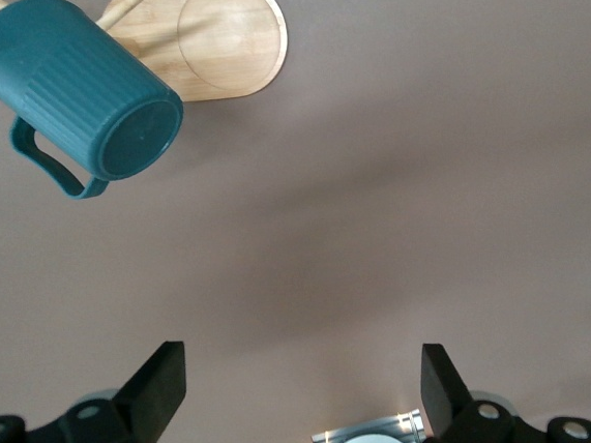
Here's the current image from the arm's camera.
How far is the cutting board at (208,33) in front of your fingers, counting only the gripper's forward direction?

About 324 mm

What lateral offset separates the cutting board at (208,33) from the gripper's fingertips?

Left 133 mm

To aim the TCP right at the cutting board at (208,33), is that up or down in the image?

Up

